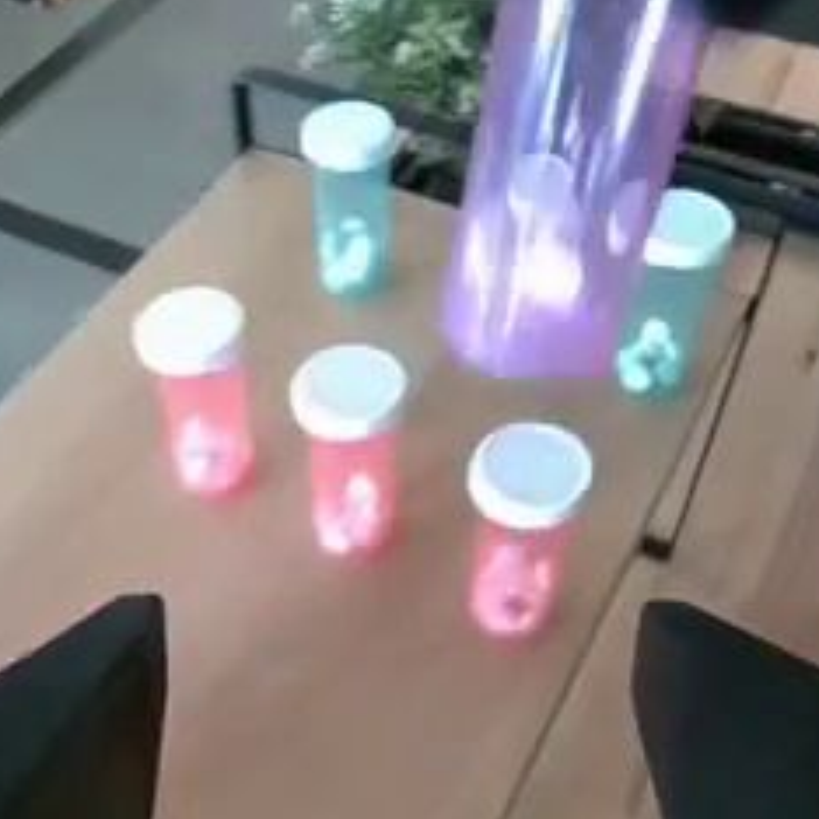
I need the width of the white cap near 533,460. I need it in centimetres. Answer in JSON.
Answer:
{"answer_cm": 2.7}
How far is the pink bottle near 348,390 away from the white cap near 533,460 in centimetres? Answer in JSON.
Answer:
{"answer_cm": 4.9}
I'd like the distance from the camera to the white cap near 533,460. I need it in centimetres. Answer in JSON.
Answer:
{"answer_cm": 26.1}
